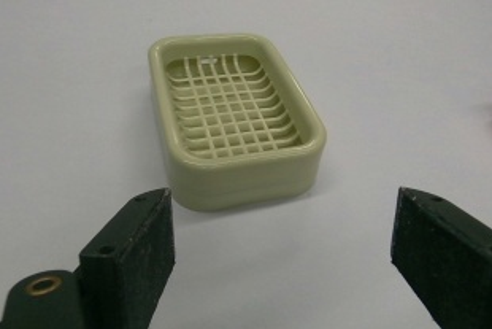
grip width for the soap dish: 0.08 meters
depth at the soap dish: 0.21 meters
